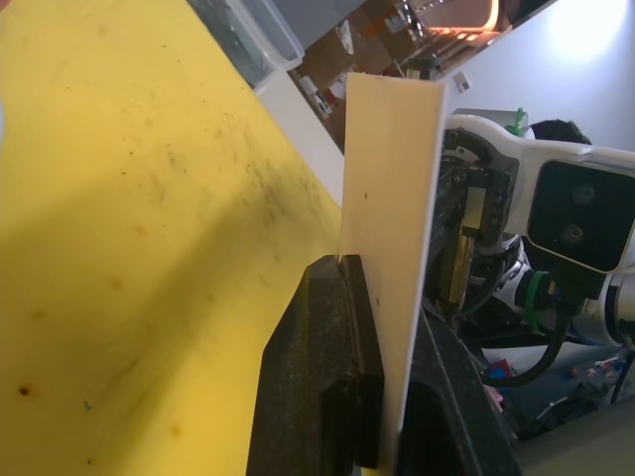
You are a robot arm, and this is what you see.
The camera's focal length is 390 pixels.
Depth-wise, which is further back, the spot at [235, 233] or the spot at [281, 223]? The spot at [281, 223]
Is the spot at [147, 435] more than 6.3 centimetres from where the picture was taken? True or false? True
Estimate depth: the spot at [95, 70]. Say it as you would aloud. Twenty-one centimetres
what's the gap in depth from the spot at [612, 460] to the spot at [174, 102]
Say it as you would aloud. Six centimetres
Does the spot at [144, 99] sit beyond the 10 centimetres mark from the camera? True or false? True
